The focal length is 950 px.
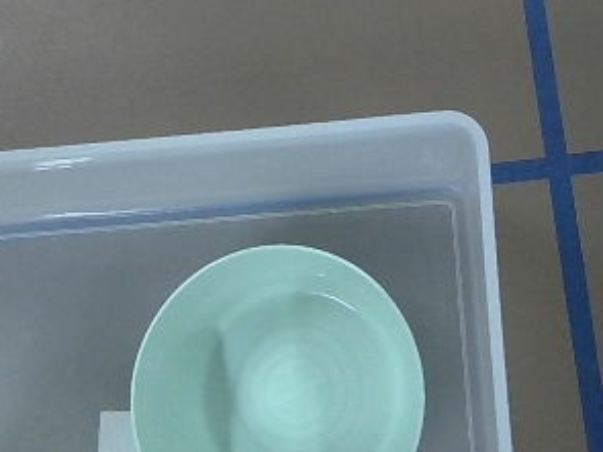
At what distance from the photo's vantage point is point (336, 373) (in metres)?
0.43

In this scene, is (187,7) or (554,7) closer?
(554,7)

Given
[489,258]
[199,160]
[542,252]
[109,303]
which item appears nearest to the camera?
[489,258]

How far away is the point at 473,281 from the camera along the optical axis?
0.42 metres

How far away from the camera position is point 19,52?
0.48 m

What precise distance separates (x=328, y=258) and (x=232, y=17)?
0.14 m

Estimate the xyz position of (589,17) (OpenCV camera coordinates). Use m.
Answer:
(0.134, -0.097, 0.427)

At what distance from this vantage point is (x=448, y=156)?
375mm

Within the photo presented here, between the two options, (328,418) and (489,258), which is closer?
(489,258)

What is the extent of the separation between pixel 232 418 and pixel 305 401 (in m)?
0.03

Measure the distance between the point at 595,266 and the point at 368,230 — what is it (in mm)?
102

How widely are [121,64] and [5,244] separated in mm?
102

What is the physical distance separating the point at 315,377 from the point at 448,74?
15.0cm

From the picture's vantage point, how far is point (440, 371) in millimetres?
422

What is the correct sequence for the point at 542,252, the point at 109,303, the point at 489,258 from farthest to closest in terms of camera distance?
1. the point at 109,303
2. the point at 542,252
3. the point at 489,258

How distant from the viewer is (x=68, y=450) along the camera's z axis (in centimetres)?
44.9

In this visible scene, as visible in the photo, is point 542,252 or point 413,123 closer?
point 413,123

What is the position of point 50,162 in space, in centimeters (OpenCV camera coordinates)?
(-9.4, -2.4, 36.5)

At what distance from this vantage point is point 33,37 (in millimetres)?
480

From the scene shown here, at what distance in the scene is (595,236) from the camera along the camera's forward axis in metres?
0.41

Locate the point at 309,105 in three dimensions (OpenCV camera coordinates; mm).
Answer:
(4, -57, 448)

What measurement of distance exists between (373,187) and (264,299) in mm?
71

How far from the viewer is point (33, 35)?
48.0cm
